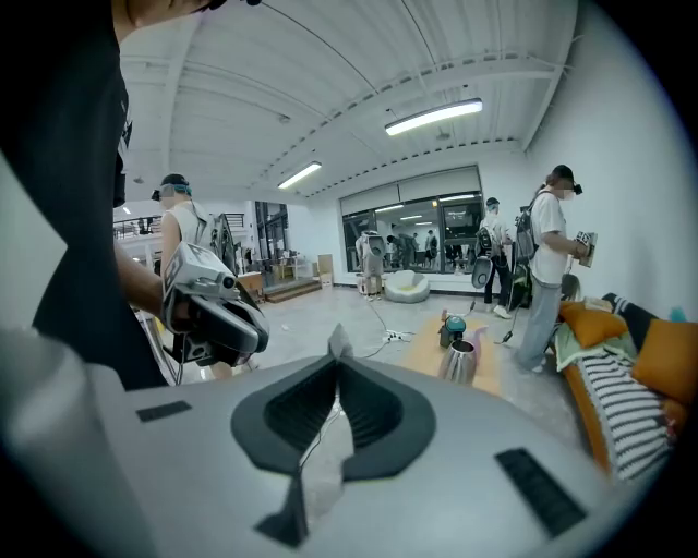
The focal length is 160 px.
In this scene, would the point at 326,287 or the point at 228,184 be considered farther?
the point at 326,287

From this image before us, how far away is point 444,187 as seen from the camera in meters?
2.69

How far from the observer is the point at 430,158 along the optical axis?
8.374ft

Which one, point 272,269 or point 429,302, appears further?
point 272,269

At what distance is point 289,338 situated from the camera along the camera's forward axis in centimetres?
196.3

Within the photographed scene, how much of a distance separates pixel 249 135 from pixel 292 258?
11.037 ft

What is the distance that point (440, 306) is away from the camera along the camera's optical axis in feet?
8.03

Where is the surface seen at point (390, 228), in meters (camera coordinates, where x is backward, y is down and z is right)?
(-3.704, -1.158, 1.095)

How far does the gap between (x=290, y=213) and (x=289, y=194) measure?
0.94 meters

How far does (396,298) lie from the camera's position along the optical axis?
2.93 meters

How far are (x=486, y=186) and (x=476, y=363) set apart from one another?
3242 millimetres

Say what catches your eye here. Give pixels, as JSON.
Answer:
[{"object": "tea bag", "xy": [338, 341]}]

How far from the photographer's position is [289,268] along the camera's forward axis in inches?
190.01

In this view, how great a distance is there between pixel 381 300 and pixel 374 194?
2.38 m

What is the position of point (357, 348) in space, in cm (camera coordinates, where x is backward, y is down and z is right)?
(-167.6, 75.9, 13.6)

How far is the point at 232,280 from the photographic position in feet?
0.82

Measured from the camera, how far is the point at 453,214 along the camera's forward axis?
2.77 m

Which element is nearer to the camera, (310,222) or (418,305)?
(418,305)
